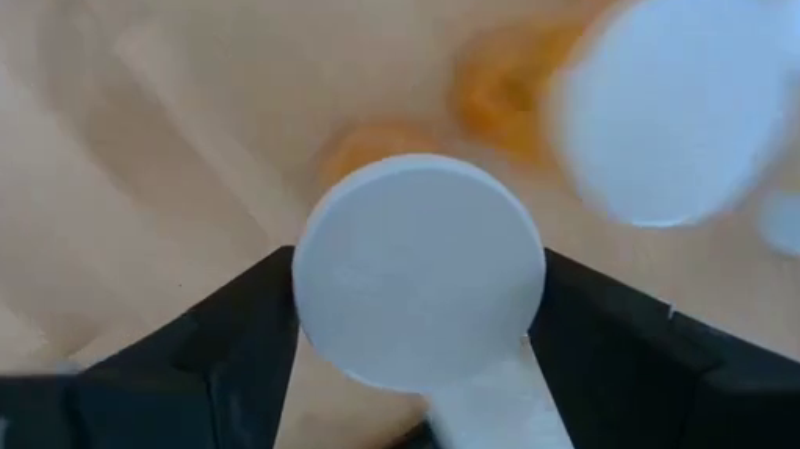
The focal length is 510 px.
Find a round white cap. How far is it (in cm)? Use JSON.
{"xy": [421, 255], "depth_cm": 8.7}
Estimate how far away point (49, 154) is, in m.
0.273
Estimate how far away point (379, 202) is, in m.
0.084
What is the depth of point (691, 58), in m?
0.087
